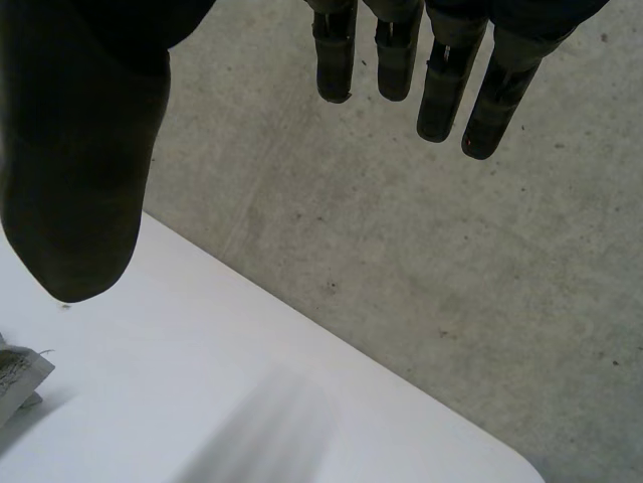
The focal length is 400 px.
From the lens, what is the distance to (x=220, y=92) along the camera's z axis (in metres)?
0.708

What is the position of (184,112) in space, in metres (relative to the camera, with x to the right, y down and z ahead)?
(-0.248, -0.234, 0.733)

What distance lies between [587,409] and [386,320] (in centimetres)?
33.9

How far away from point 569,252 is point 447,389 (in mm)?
297

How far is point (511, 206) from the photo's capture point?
23.93 inches

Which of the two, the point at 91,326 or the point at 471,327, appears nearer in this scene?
the point at 91,326

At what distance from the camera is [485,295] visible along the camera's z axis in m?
0.635

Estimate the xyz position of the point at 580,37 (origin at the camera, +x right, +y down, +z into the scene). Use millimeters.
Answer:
(373, -285, 557)

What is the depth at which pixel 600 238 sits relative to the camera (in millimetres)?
582

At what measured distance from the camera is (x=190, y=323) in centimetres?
53.4

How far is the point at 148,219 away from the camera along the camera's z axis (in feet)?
2.495

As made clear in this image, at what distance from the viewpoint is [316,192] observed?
686 millimetres

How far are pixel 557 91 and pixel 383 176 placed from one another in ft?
0.914

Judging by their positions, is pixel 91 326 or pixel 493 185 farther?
pixel 493 185

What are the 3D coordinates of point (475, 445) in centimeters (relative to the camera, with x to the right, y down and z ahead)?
(24.4, 32.0, 60.6)

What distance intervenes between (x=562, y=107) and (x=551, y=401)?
1.505 ft

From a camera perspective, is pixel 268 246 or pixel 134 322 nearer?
pixel 134 322

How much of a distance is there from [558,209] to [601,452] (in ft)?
1.288

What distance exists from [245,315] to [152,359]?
0.638 ft

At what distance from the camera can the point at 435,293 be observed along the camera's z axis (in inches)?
25.83

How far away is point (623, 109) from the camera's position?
0.555 m
